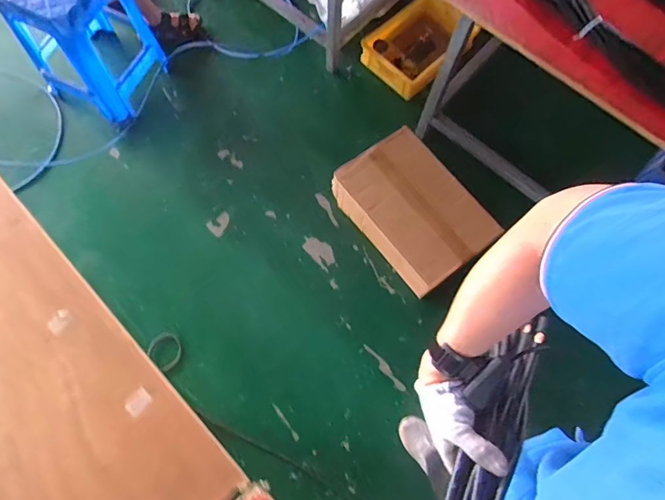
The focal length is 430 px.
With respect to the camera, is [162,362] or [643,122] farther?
[162,362]

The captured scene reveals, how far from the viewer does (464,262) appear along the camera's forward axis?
1.463 metres

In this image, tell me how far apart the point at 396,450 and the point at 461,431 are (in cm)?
98.9

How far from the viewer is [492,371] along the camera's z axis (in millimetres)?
523

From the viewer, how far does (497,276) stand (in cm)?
45.5

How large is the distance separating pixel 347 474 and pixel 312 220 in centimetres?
89.1

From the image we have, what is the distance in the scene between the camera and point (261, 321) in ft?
4.975

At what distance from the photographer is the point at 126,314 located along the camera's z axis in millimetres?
1560

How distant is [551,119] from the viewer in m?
1.216

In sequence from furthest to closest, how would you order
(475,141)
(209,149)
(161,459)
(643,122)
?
(209,149)
(475,141)
(643,122)
(161,459)

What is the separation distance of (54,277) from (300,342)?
88.2 centimetres

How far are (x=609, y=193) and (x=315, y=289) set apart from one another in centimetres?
127.4

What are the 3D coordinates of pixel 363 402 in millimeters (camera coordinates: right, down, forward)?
(104, 515, 1439)

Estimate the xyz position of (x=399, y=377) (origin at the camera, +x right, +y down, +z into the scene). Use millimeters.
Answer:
(228, 436, 1458)

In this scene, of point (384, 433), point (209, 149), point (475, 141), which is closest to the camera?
point (384, 433)

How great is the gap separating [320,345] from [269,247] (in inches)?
16.39

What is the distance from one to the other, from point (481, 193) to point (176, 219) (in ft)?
3.937

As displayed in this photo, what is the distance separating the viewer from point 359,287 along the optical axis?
1.572 m

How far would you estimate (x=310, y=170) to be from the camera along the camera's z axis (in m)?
1.675

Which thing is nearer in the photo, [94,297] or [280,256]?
[94,297]

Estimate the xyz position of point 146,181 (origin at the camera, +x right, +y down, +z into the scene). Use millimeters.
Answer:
(-732, -266, 1668)

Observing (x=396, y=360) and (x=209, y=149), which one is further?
(x=209, y=149)

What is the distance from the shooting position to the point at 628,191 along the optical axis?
340 mm
